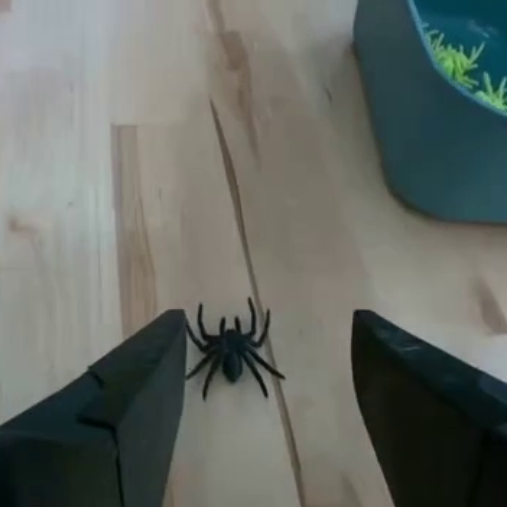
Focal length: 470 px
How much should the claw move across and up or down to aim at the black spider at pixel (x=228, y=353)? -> The offset is 1 centimeter left and 2 centimeters down.
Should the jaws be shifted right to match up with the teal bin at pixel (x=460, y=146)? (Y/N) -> Y
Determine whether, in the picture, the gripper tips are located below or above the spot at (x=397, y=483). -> In the picture, the gripper tips are above the spot at (x=397, y=483).
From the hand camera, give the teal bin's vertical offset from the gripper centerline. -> It's 4 centimeters up.
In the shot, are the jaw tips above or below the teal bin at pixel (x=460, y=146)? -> In the shot, the jaw tips are below the teal bin at pixel (x=460, y=146).
